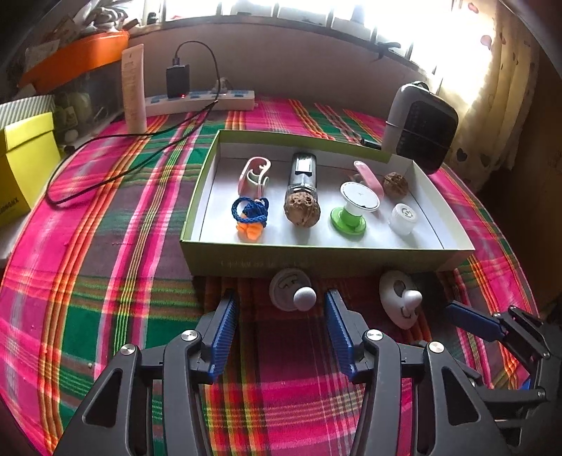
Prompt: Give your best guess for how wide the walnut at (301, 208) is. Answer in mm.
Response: 29

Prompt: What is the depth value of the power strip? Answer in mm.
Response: 323

